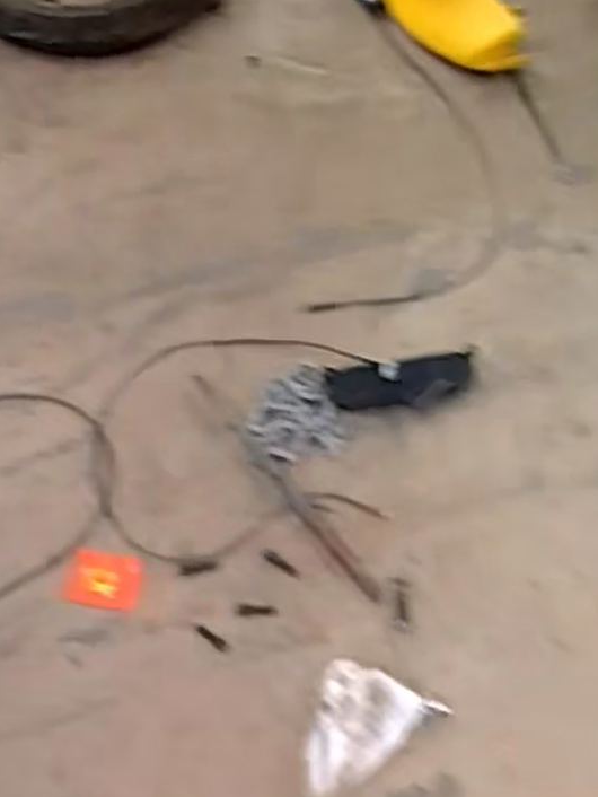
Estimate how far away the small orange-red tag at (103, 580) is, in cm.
86.5
